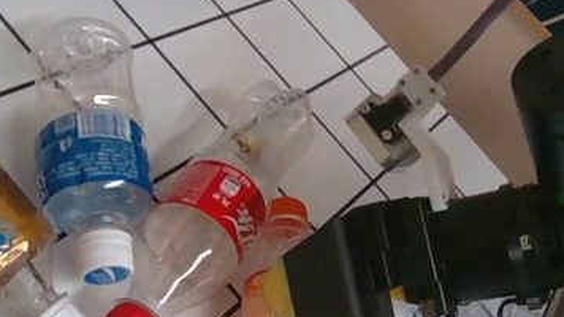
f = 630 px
Would 'it's to the right of the blue-labelled bottle near (94, 170)' be a correct hint for locating the orange label near (255, 313) in this photo?
Answer:
yes
A tray lid slides in from the camera's right side. Which is hidden last: the blue-labelled bottle near (94, 170) or the orange label near (255, 313)?
Answer:
the blue-labelled bottle
